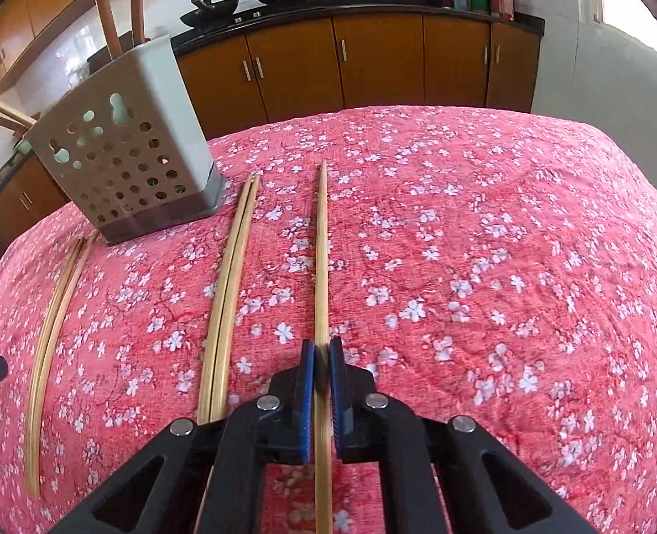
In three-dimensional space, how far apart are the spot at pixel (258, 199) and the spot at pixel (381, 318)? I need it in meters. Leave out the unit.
0.132

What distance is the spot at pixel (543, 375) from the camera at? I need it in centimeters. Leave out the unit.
10.1

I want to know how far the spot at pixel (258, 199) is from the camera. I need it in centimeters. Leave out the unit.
20.7

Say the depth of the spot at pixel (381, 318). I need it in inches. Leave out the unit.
5.3

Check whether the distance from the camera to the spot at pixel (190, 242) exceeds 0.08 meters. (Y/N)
Y

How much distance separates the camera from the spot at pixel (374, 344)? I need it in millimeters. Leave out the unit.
127

